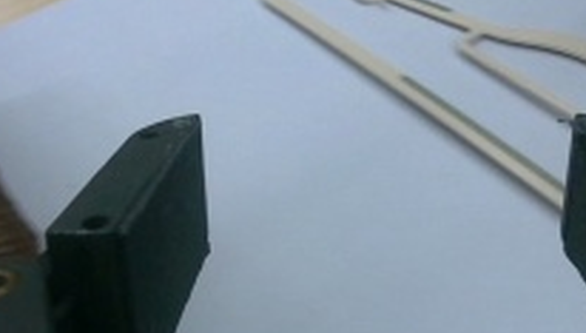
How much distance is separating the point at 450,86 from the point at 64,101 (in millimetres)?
229

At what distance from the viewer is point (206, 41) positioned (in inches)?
15.74

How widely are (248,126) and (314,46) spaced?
7.7 cm

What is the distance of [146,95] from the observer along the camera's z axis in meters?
0.372

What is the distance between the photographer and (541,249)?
286mm

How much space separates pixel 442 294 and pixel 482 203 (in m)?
0.055

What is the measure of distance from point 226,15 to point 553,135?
0.734ft

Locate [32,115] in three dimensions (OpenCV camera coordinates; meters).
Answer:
(-0.150, -0.030, 0.368)

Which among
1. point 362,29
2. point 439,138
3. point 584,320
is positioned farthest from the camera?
point 362,29

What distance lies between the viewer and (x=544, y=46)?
372 millimetres

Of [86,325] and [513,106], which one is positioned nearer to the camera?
[86,325]

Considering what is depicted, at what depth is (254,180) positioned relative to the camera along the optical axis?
1.068 feet

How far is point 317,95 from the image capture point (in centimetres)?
36.1

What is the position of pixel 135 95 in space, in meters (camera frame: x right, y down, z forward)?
(-0.093, -0.043, 0.372)

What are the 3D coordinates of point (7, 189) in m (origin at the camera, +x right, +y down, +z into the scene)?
(-0.148, 0.011, 0.335)

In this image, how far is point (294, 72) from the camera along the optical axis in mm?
376

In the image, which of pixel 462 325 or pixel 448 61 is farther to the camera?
pixel 448 61

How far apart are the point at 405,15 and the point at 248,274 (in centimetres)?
21.1

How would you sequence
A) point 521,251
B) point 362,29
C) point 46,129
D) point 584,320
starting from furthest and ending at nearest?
point 362,29 > point 46,129 > point 521,251 > point 584,320

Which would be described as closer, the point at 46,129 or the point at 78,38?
the point at 46,129

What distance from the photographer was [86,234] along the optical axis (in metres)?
0.070

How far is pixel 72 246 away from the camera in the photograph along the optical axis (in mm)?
71

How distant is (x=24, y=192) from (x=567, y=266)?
272 mm
